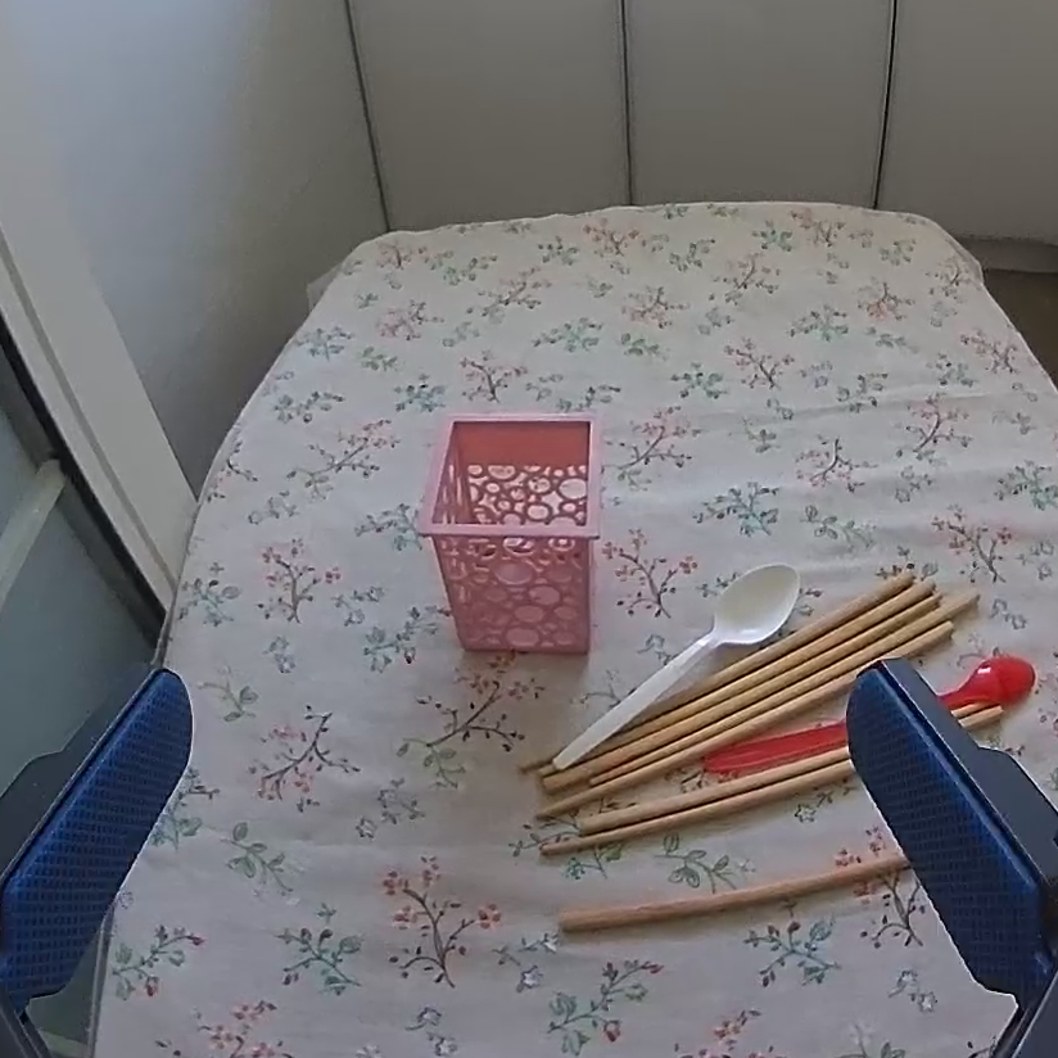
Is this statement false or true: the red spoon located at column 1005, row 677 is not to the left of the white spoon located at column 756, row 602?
True
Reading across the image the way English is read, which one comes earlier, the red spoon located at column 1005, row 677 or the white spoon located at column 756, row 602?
The white spoon
